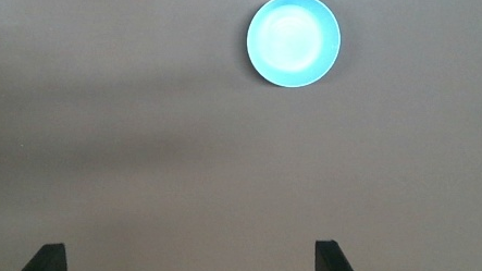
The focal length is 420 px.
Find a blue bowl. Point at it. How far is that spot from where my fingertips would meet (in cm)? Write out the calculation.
Where the fingertips would meet: pixel (191, 248), depth ≈ 16.4 cm
Blue bowl: pixel (294, 41), depth ≈ 57.4 cm
Forward = object depth - fingertip depth = 57.4 - 16.4 = 41.0 cm
Right of the fingertips ≈ 11.3 cm
Down from the fingertips ≈ -13.3 cm
Total distance = √(forward² + right² + down²) = √(41.0² + 11.3² + (-13.3)²) = 44.6 cm
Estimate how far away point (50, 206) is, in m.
0.631
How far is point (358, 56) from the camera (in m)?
0.582
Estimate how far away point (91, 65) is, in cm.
59.4
